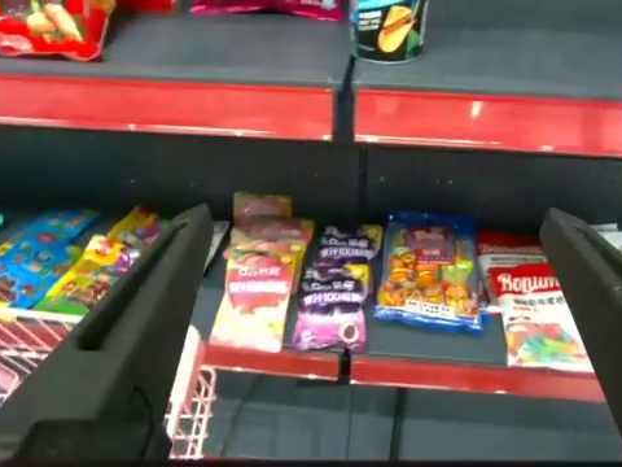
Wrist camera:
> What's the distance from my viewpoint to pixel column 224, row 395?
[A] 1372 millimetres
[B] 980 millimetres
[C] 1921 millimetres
[B] 980 millimetres
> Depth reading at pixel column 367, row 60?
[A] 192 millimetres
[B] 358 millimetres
[B] 358 millimetres
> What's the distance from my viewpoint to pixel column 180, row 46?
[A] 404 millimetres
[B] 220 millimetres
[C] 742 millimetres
[A] 404 millimetres
